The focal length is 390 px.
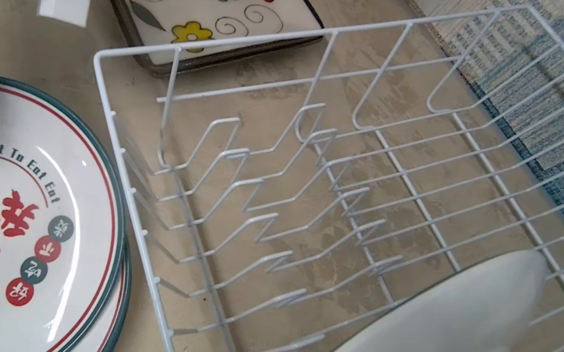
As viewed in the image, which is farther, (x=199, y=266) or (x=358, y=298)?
(x=358, y=298)

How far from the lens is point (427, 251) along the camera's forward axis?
430 millimetres

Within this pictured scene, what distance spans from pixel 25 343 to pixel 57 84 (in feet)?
0.740

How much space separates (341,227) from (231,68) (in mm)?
198

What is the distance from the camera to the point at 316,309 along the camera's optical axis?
14.02 inches

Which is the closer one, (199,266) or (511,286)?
(511,286)

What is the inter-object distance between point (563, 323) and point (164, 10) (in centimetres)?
48.8

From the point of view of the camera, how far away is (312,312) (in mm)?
353

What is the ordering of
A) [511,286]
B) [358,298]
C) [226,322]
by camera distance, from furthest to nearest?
[358,298], [226,322], [511,286]

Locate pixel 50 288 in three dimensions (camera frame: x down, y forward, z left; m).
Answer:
(0.079, 0.260, 0.169)

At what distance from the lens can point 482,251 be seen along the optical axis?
46.1 centimetres

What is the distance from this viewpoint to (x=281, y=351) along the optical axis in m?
0.326

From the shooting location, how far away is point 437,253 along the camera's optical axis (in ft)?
1.407

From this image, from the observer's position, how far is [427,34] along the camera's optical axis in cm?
62.3

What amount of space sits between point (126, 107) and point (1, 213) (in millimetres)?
151

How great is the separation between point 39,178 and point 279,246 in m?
0.214

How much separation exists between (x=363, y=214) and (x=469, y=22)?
335mm

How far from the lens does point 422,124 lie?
1.688 ft

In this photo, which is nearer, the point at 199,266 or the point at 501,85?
the point at 199,266

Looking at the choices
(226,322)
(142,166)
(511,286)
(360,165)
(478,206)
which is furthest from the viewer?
(478,206)

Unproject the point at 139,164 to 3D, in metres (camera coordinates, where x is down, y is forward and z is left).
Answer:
(-0.009, 0.345, 0.133)

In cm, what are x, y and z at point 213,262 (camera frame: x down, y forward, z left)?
(6.9, 33.6, 6.1)

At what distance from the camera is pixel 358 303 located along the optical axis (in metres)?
0.374
